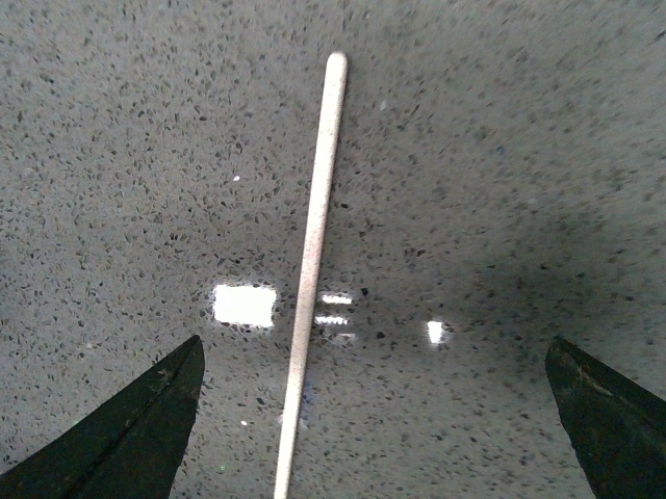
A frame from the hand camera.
Q1. What's the approach distance from the fingertips to the chopsticks near column 311, row 250? Answer in inches.
A1. I'd say 2.3 inches.

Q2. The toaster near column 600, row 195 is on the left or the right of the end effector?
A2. This photo doesn't show any toaster.

